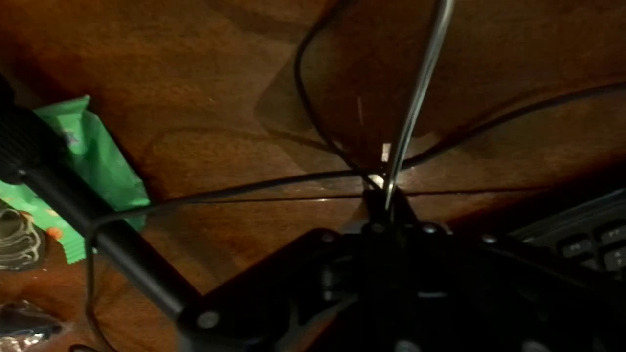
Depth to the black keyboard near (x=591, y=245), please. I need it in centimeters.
19.0
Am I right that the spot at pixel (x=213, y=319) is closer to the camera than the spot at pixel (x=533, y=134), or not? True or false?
true
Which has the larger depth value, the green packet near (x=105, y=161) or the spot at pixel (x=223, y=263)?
spot at pixel (x=223, y=263)
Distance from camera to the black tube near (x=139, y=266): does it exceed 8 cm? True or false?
true
